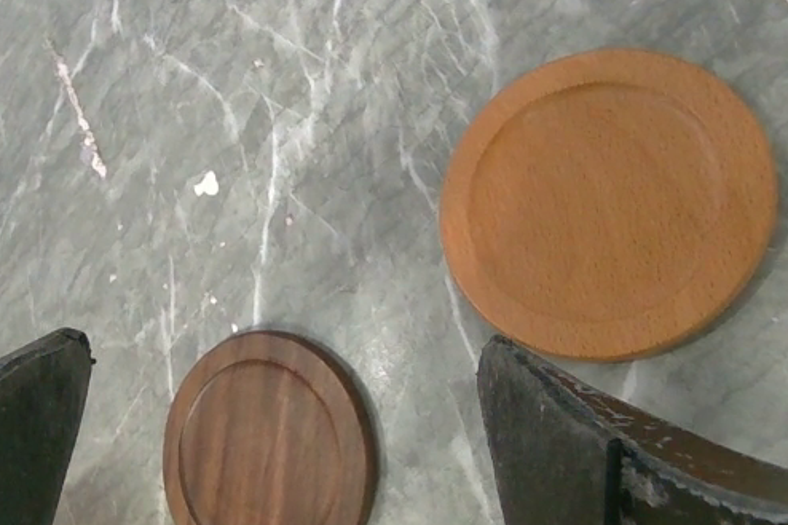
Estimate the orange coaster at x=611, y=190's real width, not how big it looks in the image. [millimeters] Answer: Looks like 89 mm.
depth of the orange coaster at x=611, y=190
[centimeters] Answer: The depth is 19.2 cm.
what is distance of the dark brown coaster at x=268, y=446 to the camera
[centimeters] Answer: It's about 24.0 cm away.
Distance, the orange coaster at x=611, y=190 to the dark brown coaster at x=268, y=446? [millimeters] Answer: Close to 138 mm.
